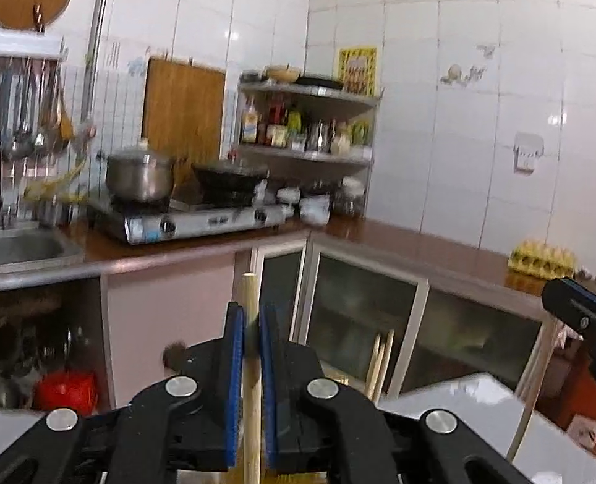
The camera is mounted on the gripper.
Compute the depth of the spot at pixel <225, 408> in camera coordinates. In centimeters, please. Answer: Approximately 7.8 centimeters
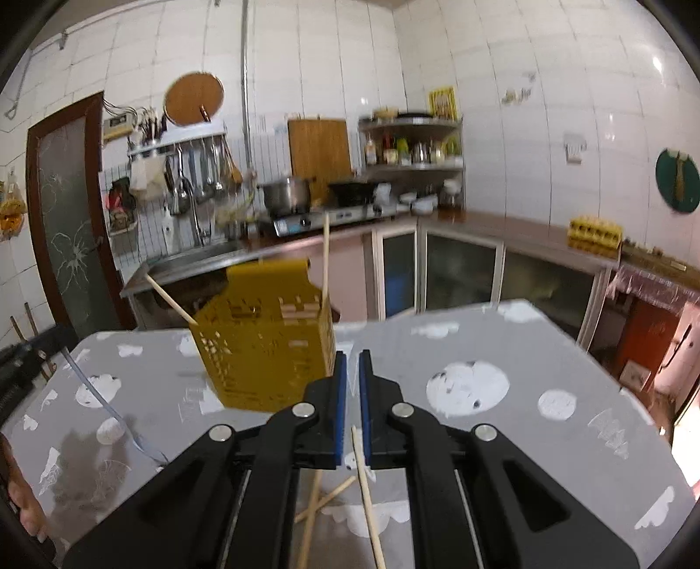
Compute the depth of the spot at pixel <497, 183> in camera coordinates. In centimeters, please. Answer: Approximately 150.9 centimeters
